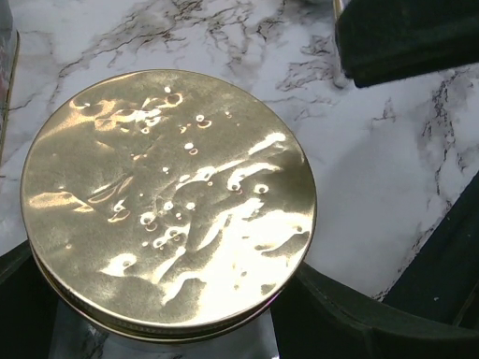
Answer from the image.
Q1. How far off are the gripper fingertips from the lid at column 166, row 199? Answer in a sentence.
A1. Measured from the fingertips, the lid at column 166, row 199 is 5.5 centimetres away.

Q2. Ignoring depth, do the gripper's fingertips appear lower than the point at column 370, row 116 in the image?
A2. Yes.

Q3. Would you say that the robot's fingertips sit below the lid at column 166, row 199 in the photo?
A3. Yes.

